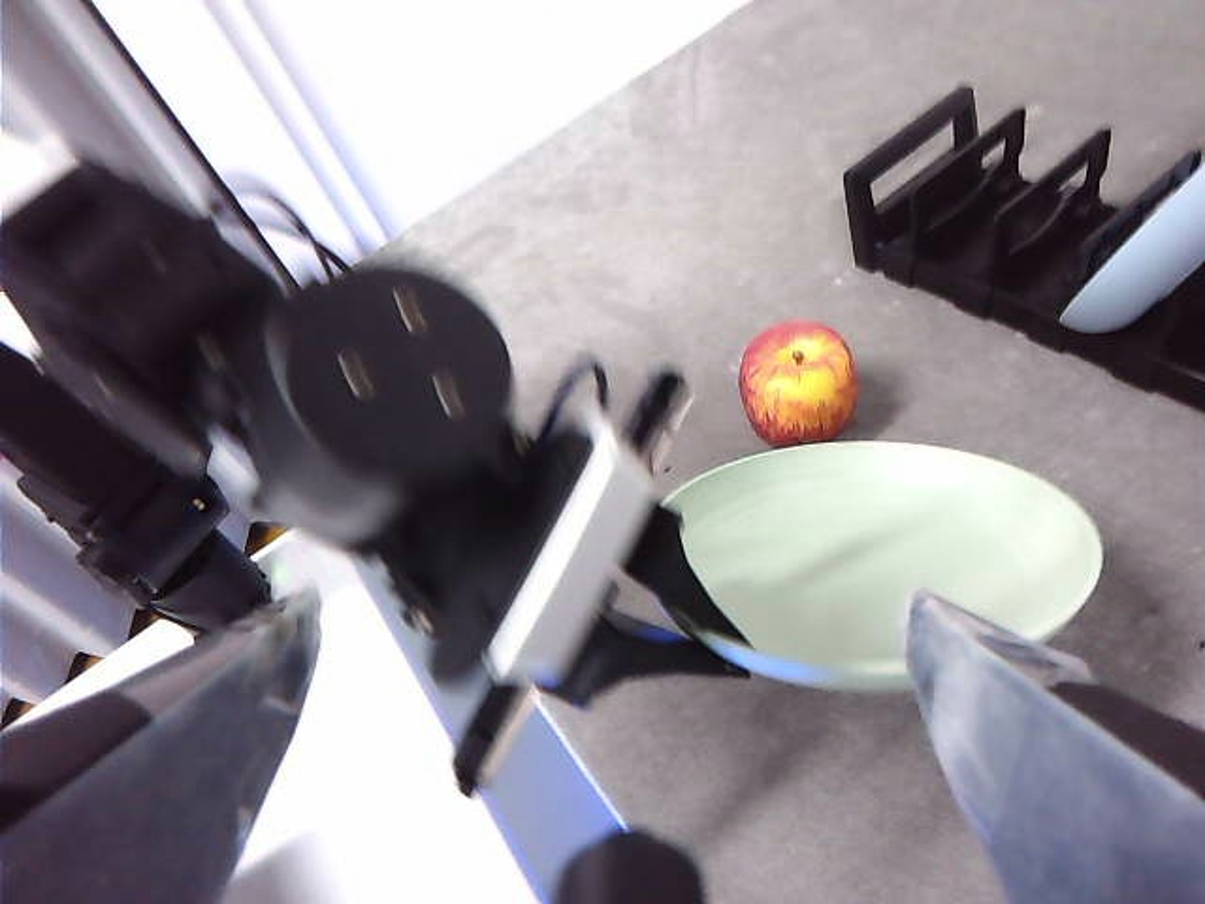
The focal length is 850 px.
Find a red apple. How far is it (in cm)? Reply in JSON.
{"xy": [797, 379], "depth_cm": 48.8}
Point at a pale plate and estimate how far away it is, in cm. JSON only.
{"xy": [1140, 255], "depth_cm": 39.0}
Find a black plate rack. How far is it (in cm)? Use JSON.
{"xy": [961, 189], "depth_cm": 58.6}
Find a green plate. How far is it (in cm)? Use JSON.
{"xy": [887, 535], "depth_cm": 38.0}
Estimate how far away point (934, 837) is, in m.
0.371
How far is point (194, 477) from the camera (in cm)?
49.3
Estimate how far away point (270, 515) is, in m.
0.256
